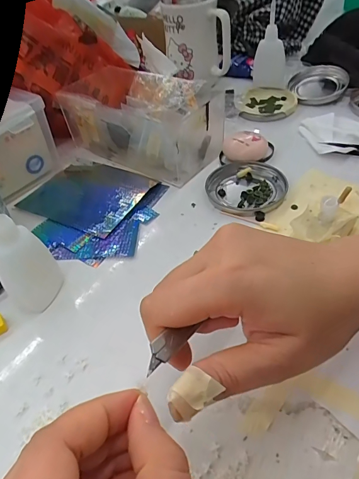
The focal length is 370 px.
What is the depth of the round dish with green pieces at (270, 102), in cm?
49.5
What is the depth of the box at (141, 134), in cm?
42.9
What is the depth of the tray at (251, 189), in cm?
37.3
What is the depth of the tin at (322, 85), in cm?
50.8
